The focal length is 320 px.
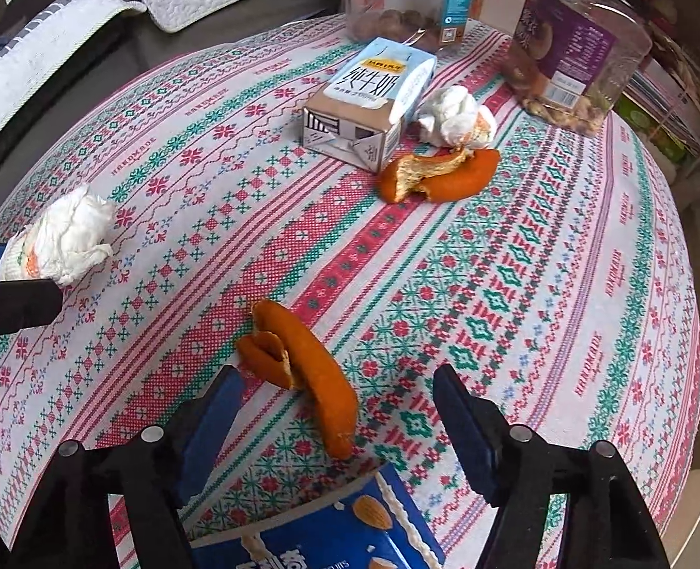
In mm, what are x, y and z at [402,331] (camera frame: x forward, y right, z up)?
(141, 23, -21)

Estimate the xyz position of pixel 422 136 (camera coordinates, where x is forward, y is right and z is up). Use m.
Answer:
(0.179, 0.046, 0.092)

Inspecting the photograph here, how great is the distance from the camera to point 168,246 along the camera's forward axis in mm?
151

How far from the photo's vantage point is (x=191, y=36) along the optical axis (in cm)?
45.6

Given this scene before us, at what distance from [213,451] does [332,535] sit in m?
0.05

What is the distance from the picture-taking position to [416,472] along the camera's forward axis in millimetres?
117

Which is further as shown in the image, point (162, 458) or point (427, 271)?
point (427, 271)

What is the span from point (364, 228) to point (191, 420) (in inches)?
4.78

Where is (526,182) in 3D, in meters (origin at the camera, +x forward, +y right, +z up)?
(0.187, 0.121, 0.070)

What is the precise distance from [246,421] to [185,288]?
0.07m

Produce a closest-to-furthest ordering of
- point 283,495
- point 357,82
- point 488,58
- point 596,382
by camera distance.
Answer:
point 283,495 < point 596,382 < point 357,82 < point 488,58

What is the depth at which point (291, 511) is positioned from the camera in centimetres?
9.6

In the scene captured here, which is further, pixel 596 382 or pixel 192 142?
pixel 192 142

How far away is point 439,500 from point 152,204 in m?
0.22

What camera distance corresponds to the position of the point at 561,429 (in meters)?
0.12

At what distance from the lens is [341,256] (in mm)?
155

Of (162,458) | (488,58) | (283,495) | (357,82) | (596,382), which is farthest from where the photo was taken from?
(488,58)

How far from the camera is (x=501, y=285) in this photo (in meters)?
0.15

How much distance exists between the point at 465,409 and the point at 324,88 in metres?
0.17

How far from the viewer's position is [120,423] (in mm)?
113

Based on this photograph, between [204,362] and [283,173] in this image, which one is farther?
[283,173]

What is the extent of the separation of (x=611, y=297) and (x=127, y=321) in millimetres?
282

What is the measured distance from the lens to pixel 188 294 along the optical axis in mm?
142
